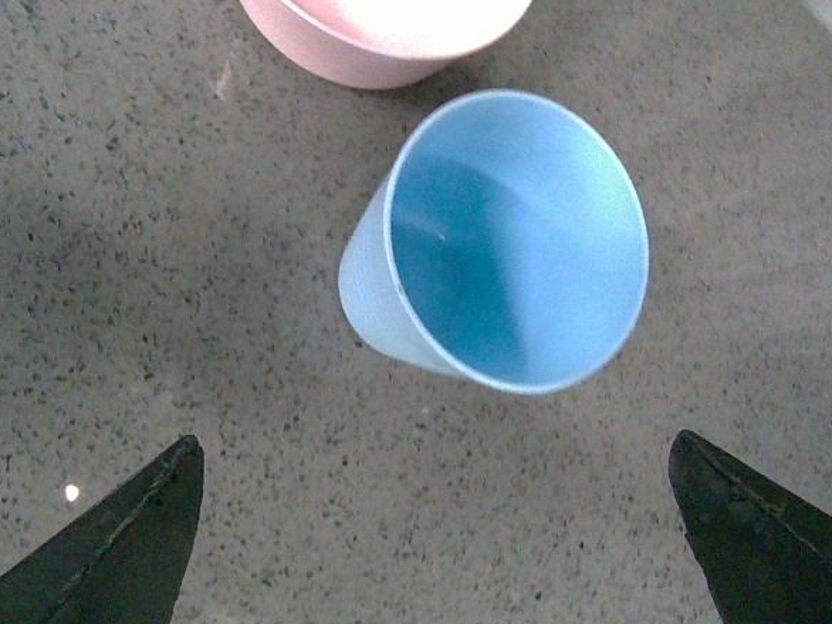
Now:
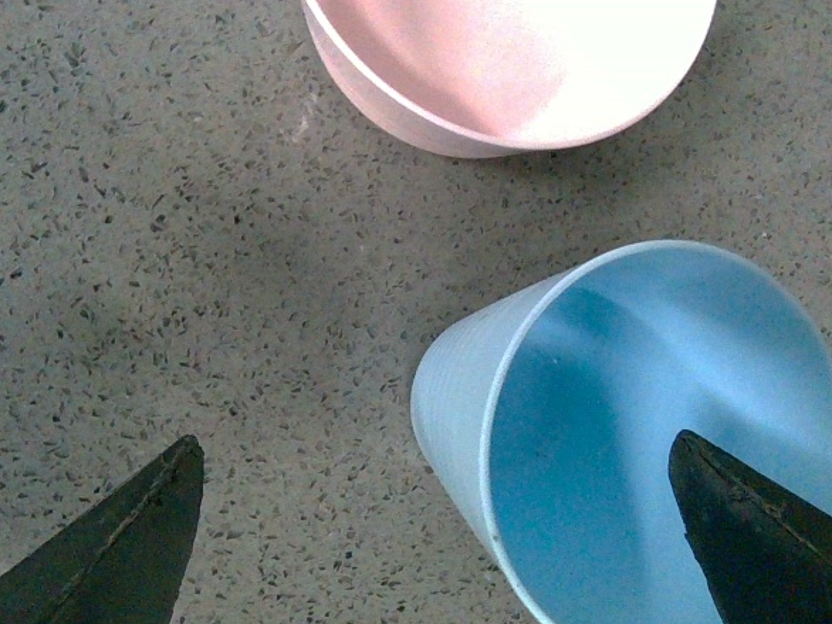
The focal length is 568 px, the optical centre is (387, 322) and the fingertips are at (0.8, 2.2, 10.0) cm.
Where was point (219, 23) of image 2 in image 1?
out of view
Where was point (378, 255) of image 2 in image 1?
[302, 169]
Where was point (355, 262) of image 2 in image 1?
[284, 175]
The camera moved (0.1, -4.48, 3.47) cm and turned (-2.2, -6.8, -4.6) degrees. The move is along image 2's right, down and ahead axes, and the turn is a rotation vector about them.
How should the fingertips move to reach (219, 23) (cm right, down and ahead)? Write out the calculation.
Same point in image 1: out of view, so can't triangulate
Depth ≈ 16.3 cm
Right of the camera = (x - centre x) · depth / focal length = (219 - 387) · 16.3 / 568 = -4.8 cm
Down from the camera = (y - centre y) · depth / focal length = (23 - 322) · 16.3 / 568 = -8.6 cm
From the fingertips = (right, down, depth) - fingertips = (-4.8, -8.6, 16.3) - (0.8, 2.2, 10.0) = (-5.6, -10.8, 6.3) cm
Would closing now pinch that exact spot? no
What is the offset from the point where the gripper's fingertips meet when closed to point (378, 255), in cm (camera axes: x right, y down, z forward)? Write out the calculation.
Same point in image 1: (302, 169)
Lens distortion: small
Corrected for the turn = (302, 169) rotated by (2.2, 6.8, 4.6) degrees = (383, 143)
Shift in y = 143 - 255 = -112 px
Pixels from centre = 143 - 322 = -179 px
Depth = (focal length · move down - pixels from centre · move ahead) / shift = (568 · (-4.48) - (-179) · 3.47) / (-112) = (-2544.64 - (-621.13)) / (-112) = -1923.51 / (-112) = 17.2 cm
Right of the camera = (x - centre x) · depth / focal length = (378 - 387) · 17.2 / 568 = -0.3 cm
Down from the camera = (y - centre y) · depth / focal length = (255 - 322) · 17.2 / 568 = -2.0 cm
From the fingertips = (right, down, depth) - fingertips = (-0.3, -2.0, 17.2) - (0.8, 2.2, 10.0) = (-1.1, -4.2, 7.2) cm
Would closing now pinch that exact spot? no
